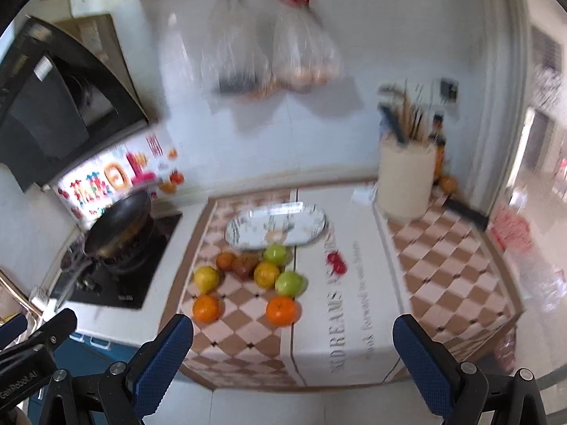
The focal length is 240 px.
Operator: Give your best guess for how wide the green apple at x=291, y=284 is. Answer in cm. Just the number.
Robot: 5.6
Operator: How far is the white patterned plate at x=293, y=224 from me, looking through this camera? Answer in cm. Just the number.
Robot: 66.2
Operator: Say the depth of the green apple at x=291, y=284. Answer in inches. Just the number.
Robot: 19.1
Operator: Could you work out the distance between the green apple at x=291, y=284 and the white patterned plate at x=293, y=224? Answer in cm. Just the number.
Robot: 22.5
